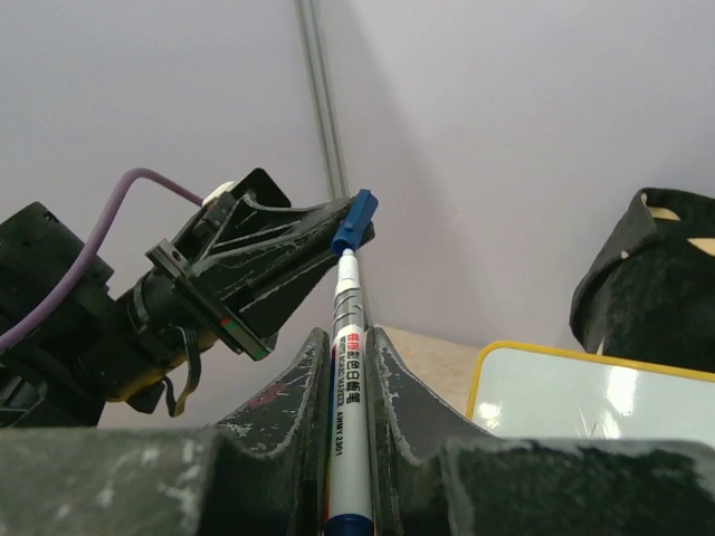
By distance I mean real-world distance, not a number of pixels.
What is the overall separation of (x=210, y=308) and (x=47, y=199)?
0.521m

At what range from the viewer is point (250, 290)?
241 millimetres

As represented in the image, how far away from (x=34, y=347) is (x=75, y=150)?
46.3 cm

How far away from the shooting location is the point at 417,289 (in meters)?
0.961

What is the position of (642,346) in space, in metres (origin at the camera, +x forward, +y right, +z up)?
(0.493, 0.296, -0.082)

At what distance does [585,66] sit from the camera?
0.637 metres

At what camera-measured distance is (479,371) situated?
0.428 metres

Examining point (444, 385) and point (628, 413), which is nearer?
point (628, 413)

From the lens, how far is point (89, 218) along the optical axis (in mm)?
669

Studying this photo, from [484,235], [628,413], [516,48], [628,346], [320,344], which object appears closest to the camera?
[320,344]

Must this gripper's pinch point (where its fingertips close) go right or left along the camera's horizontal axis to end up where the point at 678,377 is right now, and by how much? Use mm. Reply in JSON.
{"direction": "right", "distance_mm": 234}

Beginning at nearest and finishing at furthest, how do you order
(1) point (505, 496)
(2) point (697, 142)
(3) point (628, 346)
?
(1) point (505, 496)
(3) point (628, 346)
(2) point (697, 142)

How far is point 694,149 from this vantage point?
59.1 centimetres

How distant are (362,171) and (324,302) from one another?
0.914 ft

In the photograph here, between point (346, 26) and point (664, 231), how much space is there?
61.5cm

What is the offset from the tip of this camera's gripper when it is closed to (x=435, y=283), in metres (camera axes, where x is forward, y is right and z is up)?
(0.776, 0.150, -0.008)

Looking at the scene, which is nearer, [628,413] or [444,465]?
[444,465]

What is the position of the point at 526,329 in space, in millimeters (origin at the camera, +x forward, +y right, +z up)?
(830, 293, -108)

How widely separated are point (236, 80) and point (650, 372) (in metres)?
0.729

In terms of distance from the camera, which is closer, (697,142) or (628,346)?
(628,346)

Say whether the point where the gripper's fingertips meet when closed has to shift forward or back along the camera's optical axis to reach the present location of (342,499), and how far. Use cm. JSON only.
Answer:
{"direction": "back", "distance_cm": 6.1}

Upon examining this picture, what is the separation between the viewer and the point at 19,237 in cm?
26.6

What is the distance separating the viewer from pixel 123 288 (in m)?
0.711

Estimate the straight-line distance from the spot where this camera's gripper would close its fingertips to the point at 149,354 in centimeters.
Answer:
19.3

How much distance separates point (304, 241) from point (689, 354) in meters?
0.428

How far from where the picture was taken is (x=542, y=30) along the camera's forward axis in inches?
25.80

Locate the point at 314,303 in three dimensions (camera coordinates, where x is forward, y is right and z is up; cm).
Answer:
(99.2, -8.8, -7.2)
